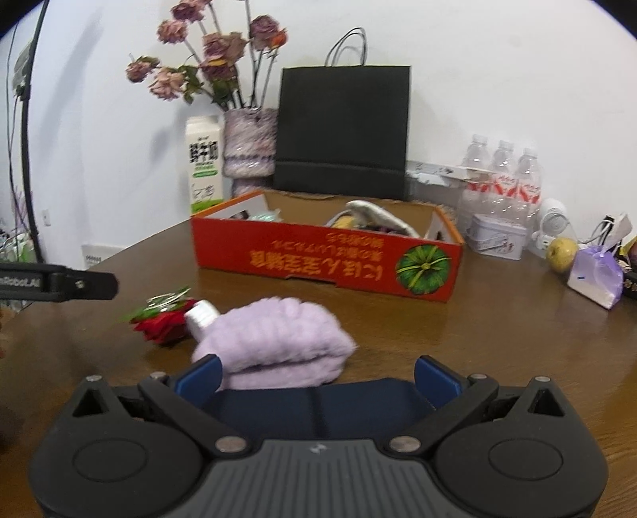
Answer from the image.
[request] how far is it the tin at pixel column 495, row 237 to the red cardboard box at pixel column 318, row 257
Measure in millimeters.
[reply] About 349 millimeters.
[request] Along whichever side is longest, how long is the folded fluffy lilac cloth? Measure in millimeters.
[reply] Estimated 99 millimeters.
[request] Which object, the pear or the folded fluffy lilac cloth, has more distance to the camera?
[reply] The pear, it's more distant.
